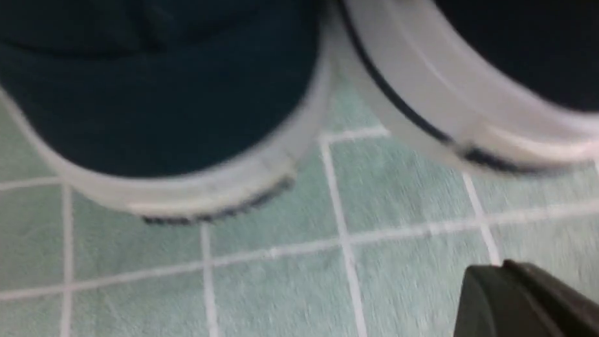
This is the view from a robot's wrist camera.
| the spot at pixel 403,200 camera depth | 0.22 metres |
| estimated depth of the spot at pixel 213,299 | 0.21 metres |
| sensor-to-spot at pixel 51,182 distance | 0.22 metres |
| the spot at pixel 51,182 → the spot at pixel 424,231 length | 0.14 metres |
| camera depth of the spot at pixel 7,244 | 0.21 metres |
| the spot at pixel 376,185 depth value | 0.22 metres |
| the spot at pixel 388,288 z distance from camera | 0.21 metres |
